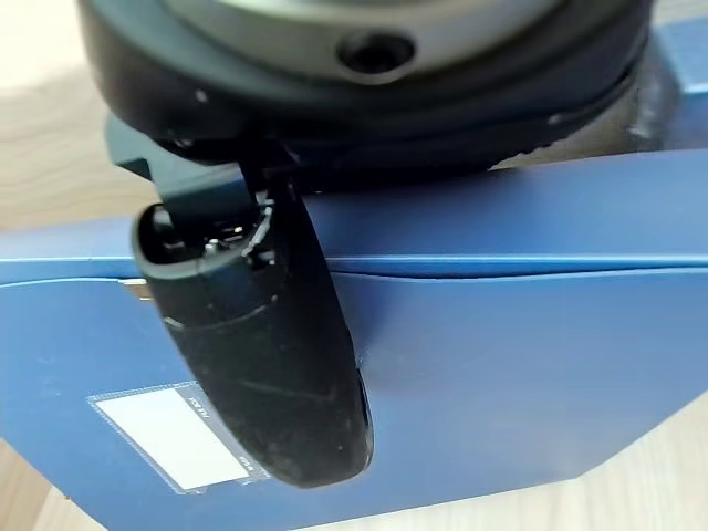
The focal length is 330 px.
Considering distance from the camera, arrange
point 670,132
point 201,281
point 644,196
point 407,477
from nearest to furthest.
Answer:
point 201,281
point 644,196
point 670,132
point 407,477

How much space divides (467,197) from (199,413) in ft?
0.365

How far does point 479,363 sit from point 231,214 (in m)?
0.078

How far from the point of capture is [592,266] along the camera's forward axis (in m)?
0.072

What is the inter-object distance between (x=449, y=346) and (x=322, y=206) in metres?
0.051

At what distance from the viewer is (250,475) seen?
0.150m

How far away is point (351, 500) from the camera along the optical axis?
0.587 ft

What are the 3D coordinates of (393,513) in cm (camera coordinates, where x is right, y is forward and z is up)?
(2.4, 19.7, -13.9)

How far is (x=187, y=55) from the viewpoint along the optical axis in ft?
0.143

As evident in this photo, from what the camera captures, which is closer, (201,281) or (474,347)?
(201,281)

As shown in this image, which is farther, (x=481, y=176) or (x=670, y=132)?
(x=670, y=132)

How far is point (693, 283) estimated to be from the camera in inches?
2.85

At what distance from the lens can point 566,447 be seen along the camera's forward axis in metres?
0.141

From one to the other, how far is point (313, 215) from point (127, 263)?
4.5 cm

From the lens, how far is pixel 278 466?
0.268 feet

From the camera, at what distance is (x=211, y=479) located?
151 millimetres

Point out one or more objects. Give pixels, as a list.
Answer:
- clear label pocket (173, 433)

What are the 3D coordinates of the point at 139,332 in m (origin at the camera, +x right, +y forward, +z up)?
(-0.059, 0.093, -0.016)
